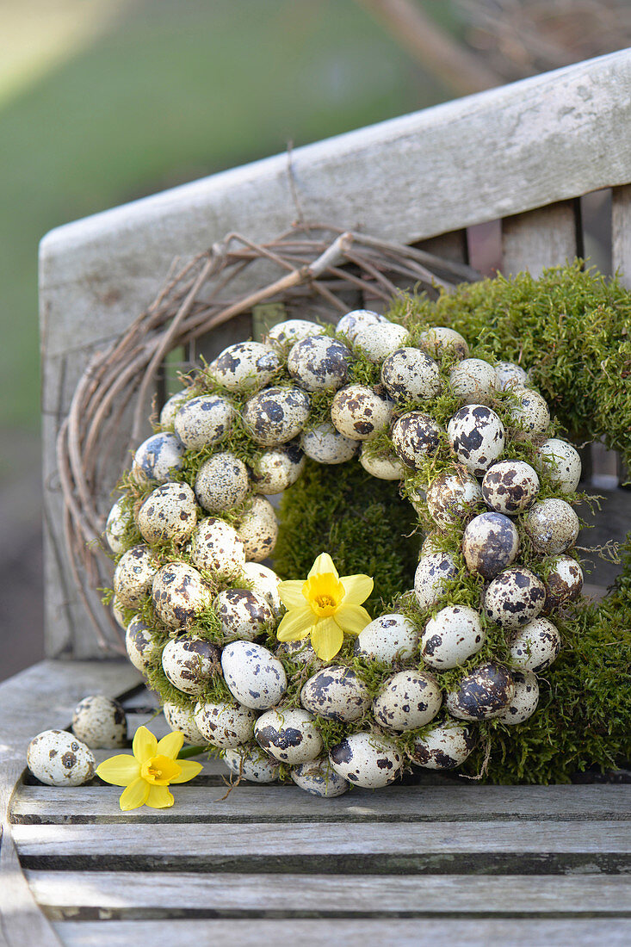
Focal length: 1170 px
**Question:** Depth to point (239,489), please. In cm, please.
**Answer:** approximately 56.5 cm

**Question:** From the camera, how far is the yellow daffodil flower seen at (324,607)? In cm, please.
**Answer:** approximately 51.7 cm

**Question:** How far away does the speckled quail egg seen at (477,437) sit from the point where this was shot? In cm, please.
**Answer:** approximately 51.6 cm

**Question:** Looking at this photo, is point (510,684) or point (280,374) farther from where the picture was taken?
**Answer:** point (280,374)

